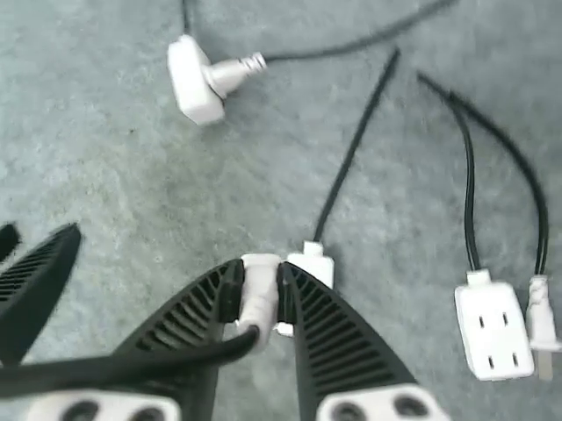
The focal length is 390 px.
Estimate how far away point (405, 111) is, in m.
0.247
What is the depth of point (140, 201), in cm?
28.4
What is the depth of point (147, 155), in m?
0.285
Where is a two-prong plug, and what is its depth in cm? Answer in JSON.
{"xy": [259, 303], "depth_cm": 10.9}
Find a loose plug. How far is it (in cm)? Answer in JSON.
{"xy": [540, 307], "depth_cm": 21.2}
